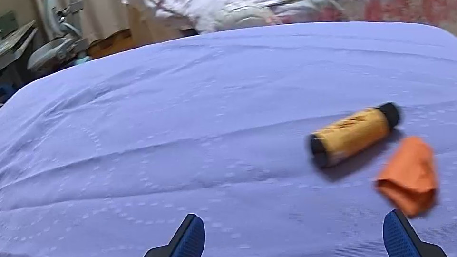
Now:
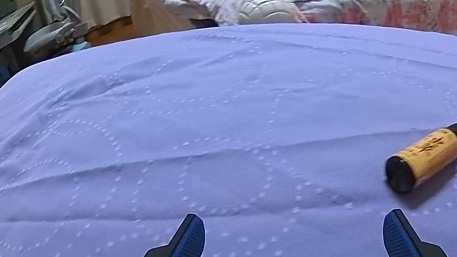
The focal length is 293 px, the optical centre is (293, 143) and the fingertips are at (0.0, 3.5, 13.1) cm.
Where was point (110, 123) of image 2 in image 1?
[94, 126]
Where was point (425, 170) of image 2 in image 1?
[340, 145]
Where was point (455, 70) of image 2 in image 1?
[407, 55]
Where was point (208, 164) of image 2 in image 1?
[168, 153]
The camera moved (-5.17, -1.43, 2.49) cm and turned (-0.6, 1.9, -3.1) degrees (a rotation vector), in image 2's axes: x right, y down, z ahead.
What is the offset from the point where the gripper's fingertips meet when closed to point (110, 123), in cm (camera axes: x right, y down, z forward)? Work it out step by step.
Same point in image 1: (94, 126)
Lens distortion: too large to triangulate
Depth ≈ 21.1 cm
Right of the camera ≈ -15.4 cm
Down from the camera ≈ -1.6 cm
From the fingertips = (right, down, depth) - fingertips = (-15.4, -1.6, 21.1) - (0.0, 3.5, 13.1) = (-15.4, -5.1, 8.0) cm
Is that point where the fingertips would close? no
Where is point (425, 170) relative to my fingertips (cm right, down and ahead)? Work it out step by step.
Same point in image 1: (340, 145)
Lens distortion: too large to triangulate
Depth ≈ 15.3 cm
Right of the camera ≈ 7.5 cm
Down from the camera ≈ 1.5 cm
From the fingertips = (right, down, depth) - fingertips = (7.5, 1.5, 15.3) - (0.0, 3.5, 13.1) = (7.5, -2.0, 2.2) cm
Is that point where the fingertips would close? no
